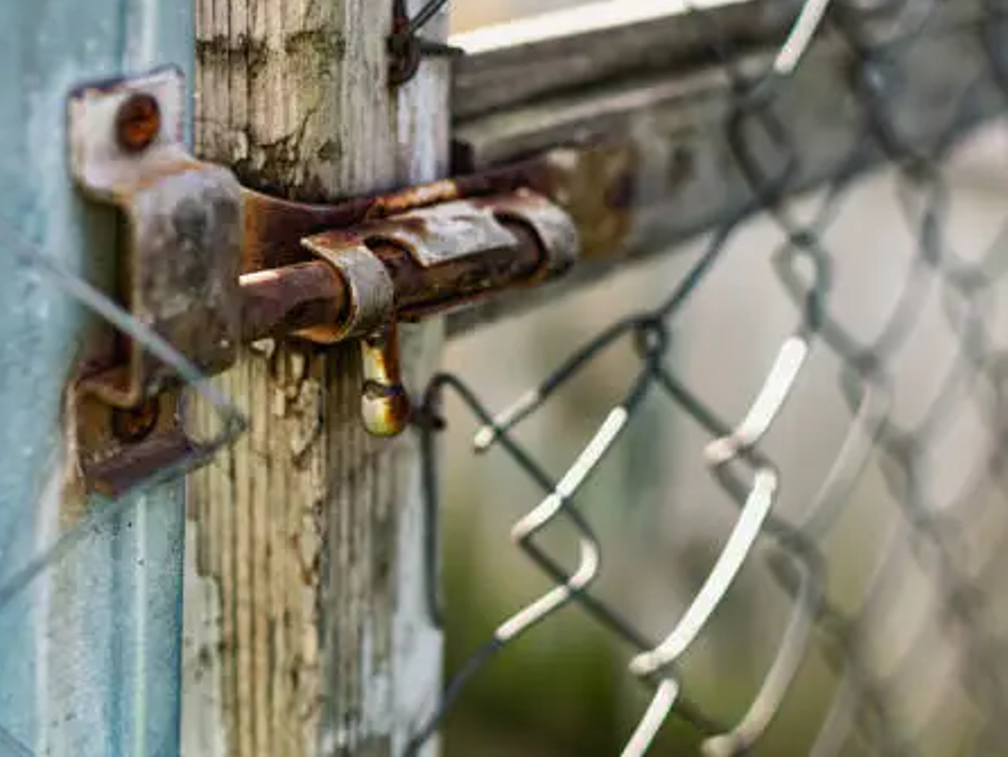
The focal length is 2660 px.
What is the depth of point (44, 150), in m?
0.458
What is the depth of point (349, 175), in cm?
56.2
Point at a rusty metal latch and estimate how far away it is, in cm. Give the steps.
Position in the image: (274, 272)
Edge pixels: (120, 290), (572, 231)
Size in pixels = sqrt((572 - 120)**2 + (290 - 231)**2) = 456 px
Physical size ~ 8.5 cm
Distance from the camera = focal length * physical size / size in pixels = 2660 * 8.5 / 456 = 49.6 cm
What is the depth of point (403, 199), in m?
0.574
